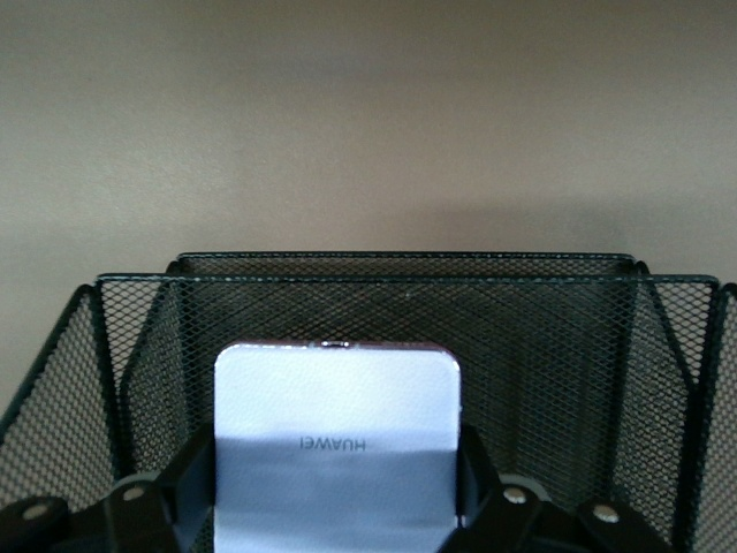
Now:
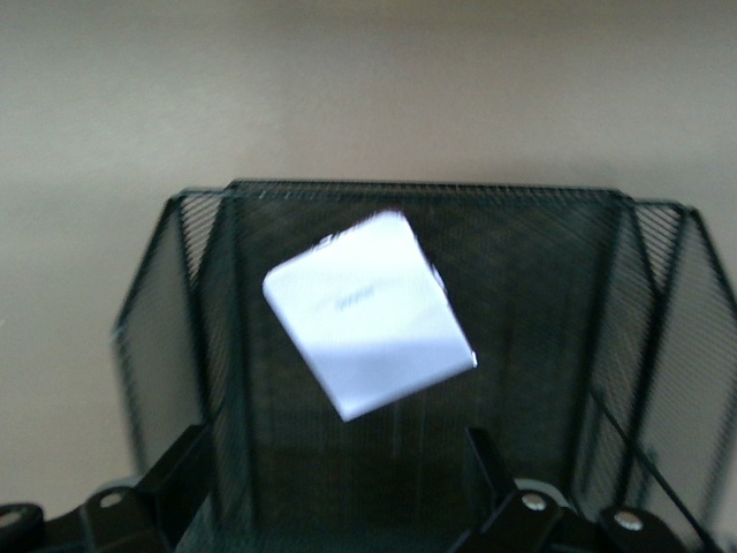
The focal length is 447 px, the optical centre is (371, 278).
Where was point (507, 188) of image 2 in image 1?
[500, 256]
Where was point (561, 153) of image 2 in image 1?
[561, 215]
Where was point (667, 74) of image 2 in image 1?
[676, 125]
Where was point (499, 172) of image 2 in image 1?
[489, 238]
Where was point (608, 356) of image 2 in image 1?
[632, 455]
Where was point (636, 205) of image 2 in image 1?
[655, 278]
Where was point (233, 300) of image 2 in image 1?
[179, 393]
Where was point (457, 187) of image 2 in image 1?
[442, 255]
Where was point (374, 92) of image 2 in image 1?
[342, 151]
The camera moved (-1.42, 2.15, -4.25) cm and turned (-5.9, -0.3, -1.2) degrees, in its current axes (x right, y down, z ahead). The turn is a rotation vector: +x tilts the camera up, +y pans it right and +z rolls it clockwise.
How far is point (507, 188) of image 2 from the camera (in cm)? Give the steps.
In image 1: (500, 256)
Lens distortion: small
Without the rotation = (500, 256) rotated by (5.9, 0.3, 1.2) degrees = (505, 212)
Parallax in y = 212 − 188 = 24 px
Pixels from centre = 212 − 278 = -66 px
Depth = (focal length × move down − pixels from centre × move ahead) / parallax = (447 × 2.15 − (-66) × (-4.25)) / 24 = (961.05 − 280.5) / 24 = 680.55 / 24 = 28.4 cm
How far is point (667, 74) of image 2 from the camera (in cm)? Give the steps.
In image 1: (676, 125)
Lens distortion: small
Without the rotation = (676, 125) rotated by (5.9, 0.3, 1.2) degrees = (696, 78)
Parallax in x = 696 − 667 = 29 px
Pixels from centre = 696 − 371 = 325 px
Depth = (focal length × move right − pixels from centre × move ahead) / parallax = (447 × (-1.42) − 325 × (-4.25)) / 29 = (-634.74 − (-1381.25)) / 29 = 746.51 / 29 = 25.7 cm
